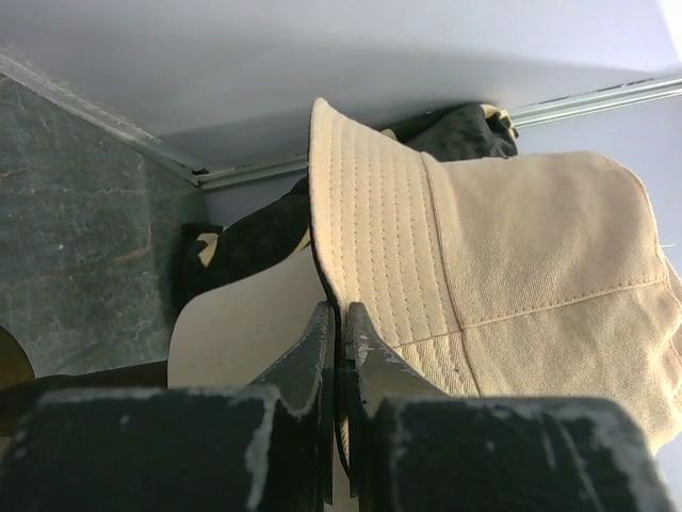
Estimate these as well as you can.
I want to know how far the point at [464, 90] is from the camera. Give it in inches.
25.1 in.
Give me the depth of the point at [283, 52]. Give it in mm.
455 mm.
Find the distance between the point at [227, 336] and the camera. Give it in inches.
8.0 in.
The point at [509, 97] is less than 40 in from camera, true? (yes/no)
Yes.
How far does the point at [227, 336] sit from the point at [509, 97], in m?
0.675 m.
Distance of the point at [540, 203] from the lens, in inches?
6.8 in.
